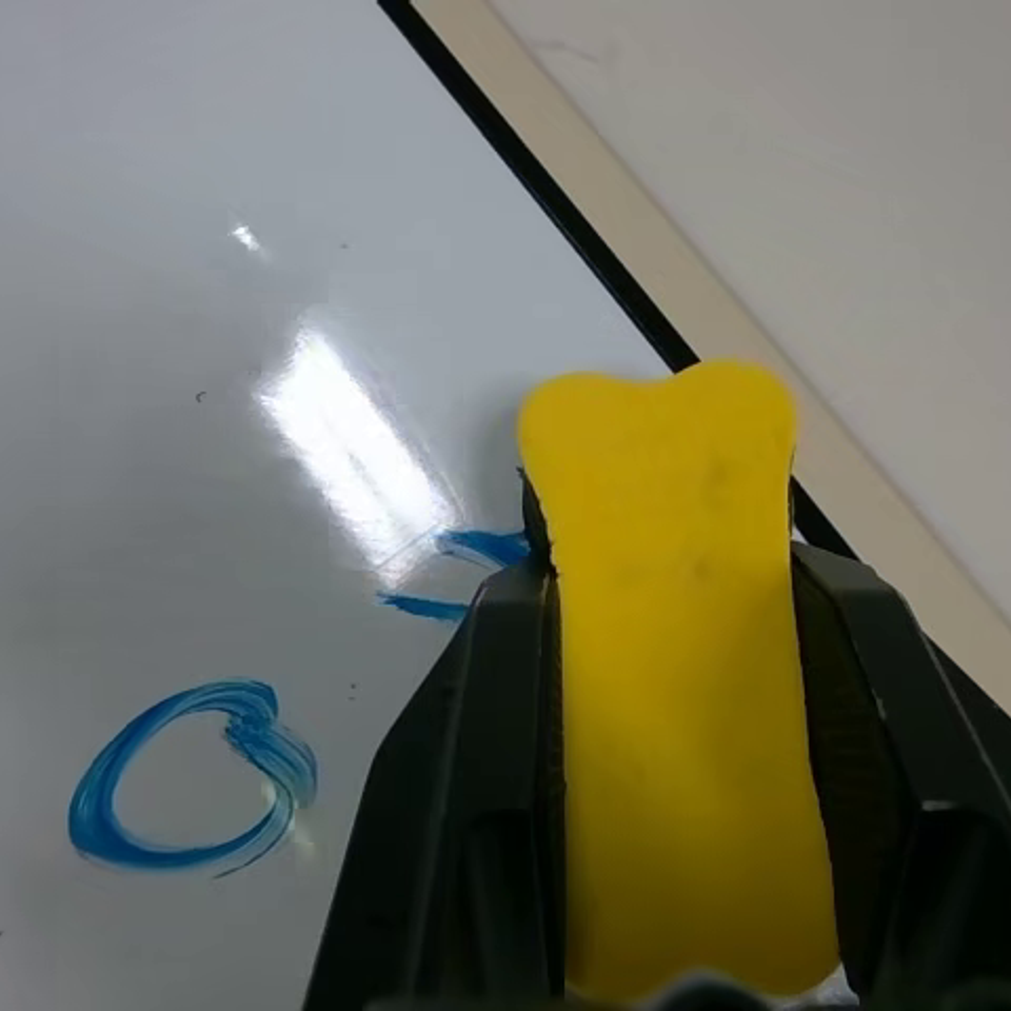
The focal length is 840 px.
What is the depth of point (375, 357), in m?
0.11
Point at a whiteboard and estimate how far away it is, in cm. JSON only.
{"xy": [207, 468], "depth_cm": 10.6}
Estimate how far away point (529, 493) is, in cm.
9.8
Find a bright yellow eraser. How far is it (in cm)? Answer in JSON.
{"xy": [698, 868], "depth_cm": 7.6}
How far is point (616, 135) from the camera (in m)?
0.13
